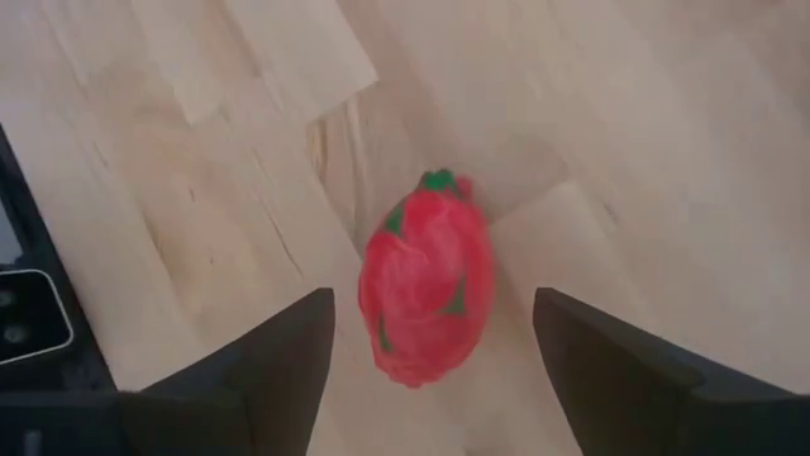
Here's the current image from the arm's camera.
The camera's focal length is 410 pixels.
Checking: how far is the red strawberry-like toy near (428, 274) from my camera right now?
About 118 millimeters
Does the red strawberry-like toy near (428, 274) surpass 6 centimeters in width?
No
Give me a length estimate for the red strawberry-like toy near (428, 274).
About 70 millimeters
